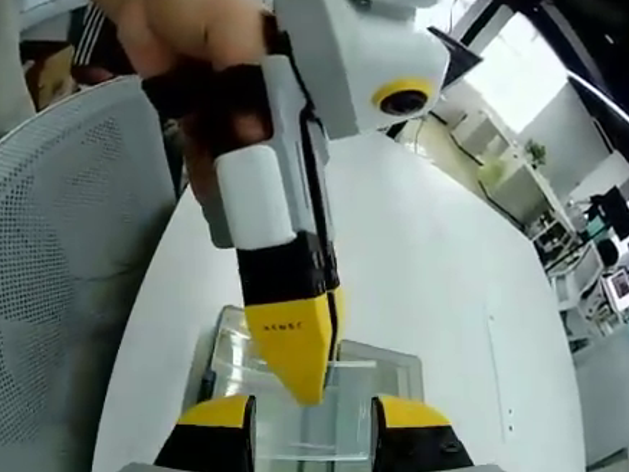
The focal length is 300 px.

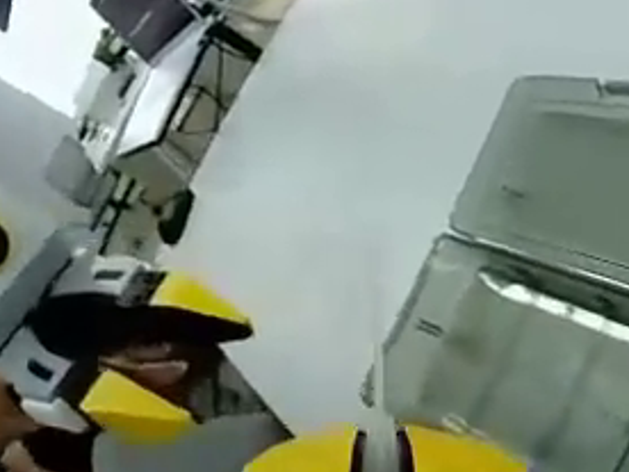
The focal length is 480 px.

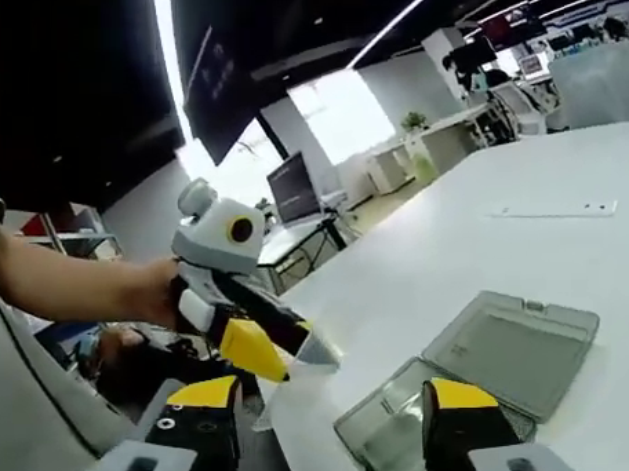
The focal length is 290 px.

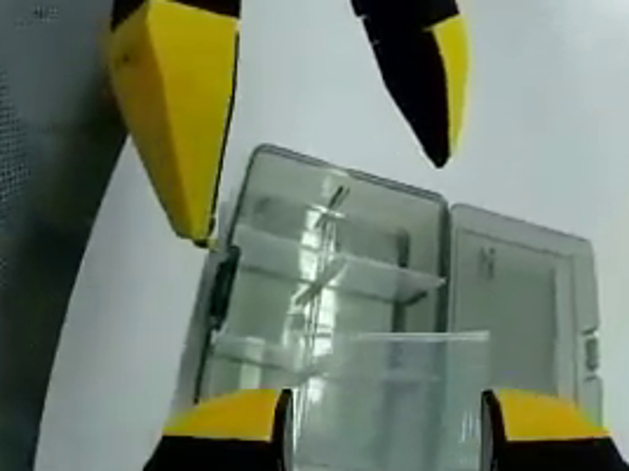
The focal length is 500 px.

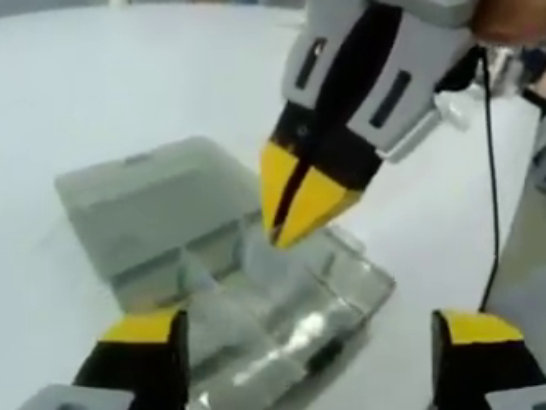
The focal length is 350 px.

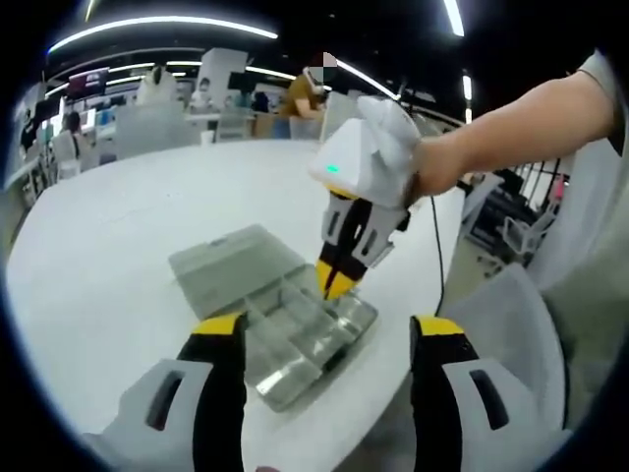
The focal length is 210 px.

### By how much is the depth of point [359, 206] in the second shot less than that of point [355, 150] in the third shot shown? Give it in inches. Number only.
174.0

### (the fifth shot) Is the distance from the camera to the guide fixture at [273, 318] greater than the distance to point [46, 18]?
no

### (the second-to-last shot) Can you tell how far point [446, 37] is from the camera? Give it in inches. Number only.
4.5

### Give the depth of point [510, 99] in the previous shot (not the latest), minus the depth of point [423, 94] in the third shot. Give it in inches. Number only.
-152.8

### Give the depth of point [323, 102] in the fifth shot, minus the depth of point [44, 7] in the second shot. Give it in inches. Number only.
-127.5

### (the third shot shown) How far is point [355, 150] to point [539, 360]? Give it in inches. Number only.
195.1

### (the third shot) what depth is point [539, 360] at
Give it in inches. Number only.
7.5

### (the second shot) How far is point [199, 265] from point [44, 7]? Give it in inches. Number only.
159.6

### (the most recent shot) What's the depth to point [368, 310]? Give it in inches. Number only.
9.1

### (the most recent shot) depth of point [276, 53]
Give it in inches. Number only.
126.7

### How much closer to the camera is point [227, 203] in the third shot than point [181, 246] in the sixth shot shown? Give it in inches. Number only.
2.6

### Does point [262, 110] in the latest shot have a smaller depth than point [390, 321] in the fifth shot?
no

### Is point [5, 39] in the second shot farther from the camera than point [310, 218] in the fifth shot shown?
yes

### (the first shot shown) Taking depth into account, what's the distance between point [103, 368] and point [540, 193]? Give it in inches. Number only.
179.0

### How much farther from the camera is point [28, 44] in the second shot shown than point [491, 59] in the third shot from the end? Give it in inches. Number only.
119.7

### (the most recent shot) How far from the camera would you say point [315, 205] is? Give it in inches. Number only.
21.5

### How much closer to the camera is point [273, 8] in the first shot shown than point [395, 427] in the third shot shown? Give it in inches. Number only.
6.0

